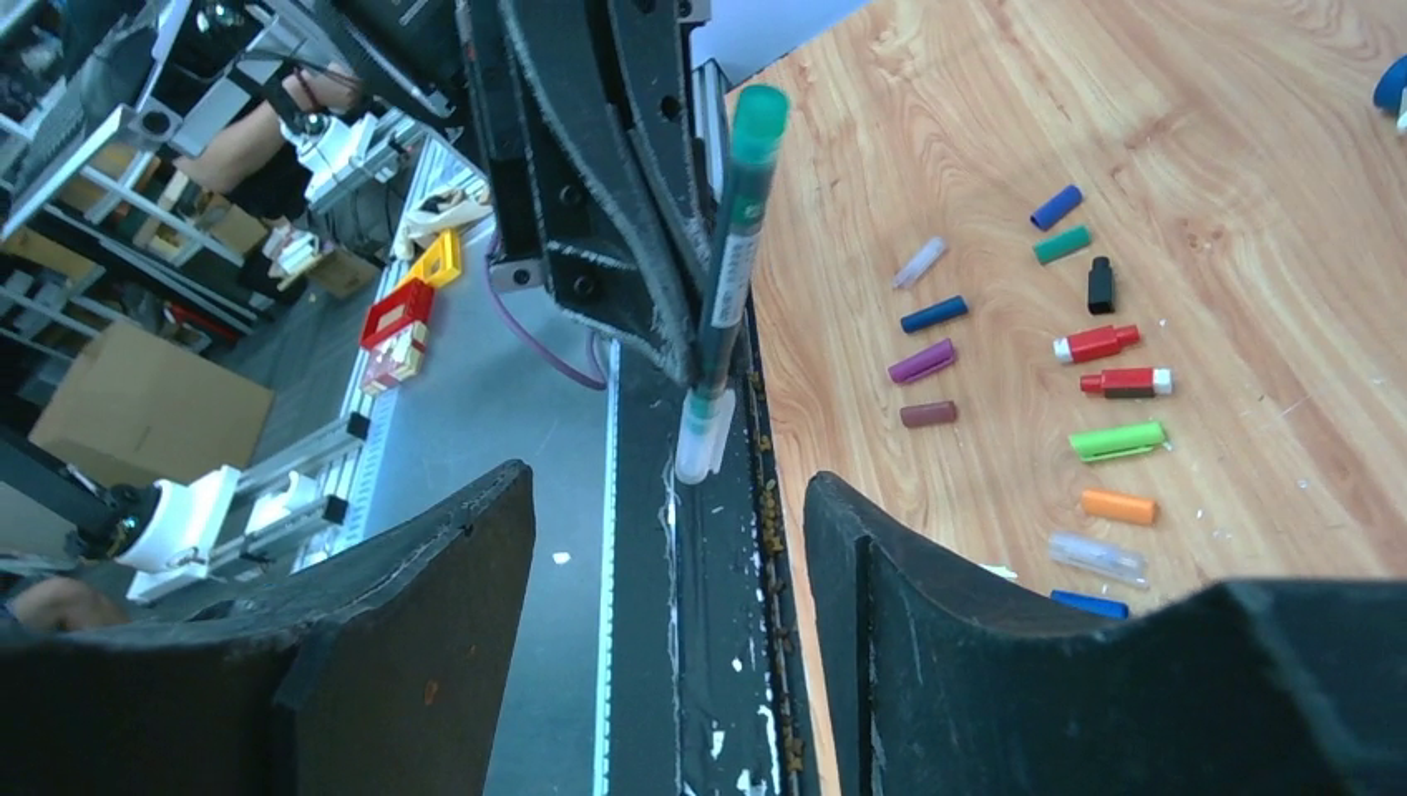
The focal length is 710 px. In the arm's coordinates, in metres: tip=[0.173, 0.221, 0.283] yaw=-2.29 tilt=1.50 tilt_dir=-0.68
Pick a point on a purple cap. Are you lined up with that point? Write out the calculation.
Purple cap: at (934, 357)
Spot straight below the gripper: (988, 711)
Offset right in the image ~ 0.015 m (measured in the arm's xy plane; from this camera angle, the point appears left of the landing spot)
Offset up in the image ~ 0.200 m
Image right, in the arm's axes = (cos(yaw), sin(yaw)) = (cos(-2.29), sin(-2.29)) = (-0.659, -0.752)
Image up, in the arm's axes = (-sin(yaw), cos(yaw)) = (0.752, -0.659)
Move = offset right * image right + offset up * image up = 0.015 * (-0.659, -0.752) + 0.200 * (0.752, -0.659) = (0.141, -0.143) m
New position = tip + move = (0.173, 0.221) + (0.141, -0.143) = (0.314, 0.078) m
Length of the move = sqrt(0.141**2 + (-0.143)**2) = 0.201 m
Lined up (within 0.02 m)? 0.201 >= 0.02, so no
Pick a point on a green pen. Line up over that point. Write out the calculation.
Green pen: at (1120, 440)
Spot straight below the gripper: (988, 711)
Offset right in the image ~ 0.093 m
Offset up in the image ~ 0.114 m
Image right, in the arm's axes = (cos(yaw), sin(yaw)) = (cos(-2.29), sin(-2.29)) = (-0.659, -0.752)
Image up, in the arm's axes = (-sin(yaw), cos(yaw)) = (0.752, -0.659)
Move = offset right * image right + offset up * image up = 0.093 * (-0.659, -0.752) + 0.114 * (0.752, -0.659) = (0.024, -0.145) m
New position = tip + move = (0.173, 0.221) + (0.024, -0.145) = (0.197, 0.076) m
Length of the move = sqrt(0.024**2 + (-0.145)**2) = 0.147 m
Already lined up (within 0.02 m)? 0.147 >= 0.02, so no
